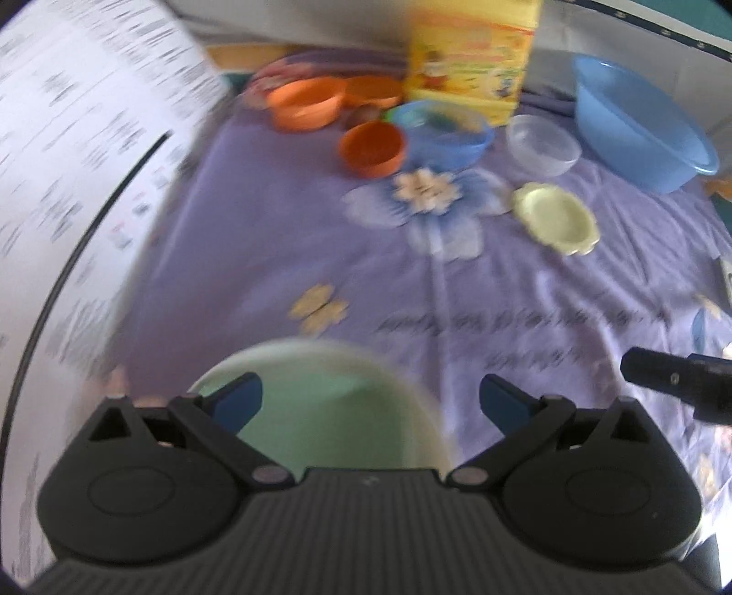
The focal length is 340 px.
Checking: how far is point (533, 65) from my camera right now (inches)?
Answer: 16.0
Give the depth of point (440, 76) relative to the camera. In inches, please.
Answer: 13.6
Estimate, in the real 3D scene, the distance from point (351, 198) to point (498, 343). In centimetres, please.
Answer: 18.9
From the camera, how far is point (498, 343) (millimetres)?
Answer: 235
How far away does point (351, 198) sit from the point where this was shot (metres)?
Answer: 0.317
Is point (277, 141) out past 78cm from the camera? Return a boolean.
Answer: False
